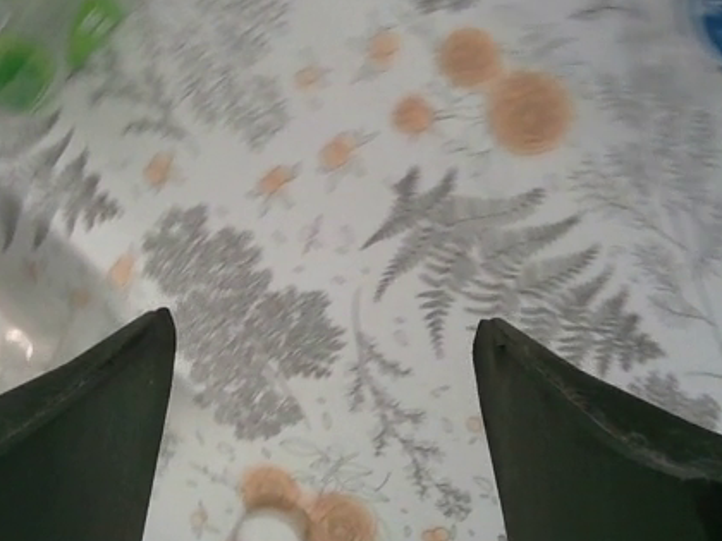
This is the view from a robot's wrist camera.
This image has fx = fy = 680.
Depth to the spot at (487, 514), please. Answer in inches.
Around 14.2 in
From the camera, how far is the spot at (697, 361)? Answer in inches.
Around 13.6 in
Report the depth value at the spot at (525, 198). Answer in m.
Around 0.342 m
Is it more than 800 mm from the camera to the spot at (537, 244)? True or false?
False
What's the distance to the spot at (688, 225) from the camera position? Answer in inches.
Around 13.3 in
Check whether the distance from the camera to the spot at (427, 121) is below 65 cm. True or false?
True
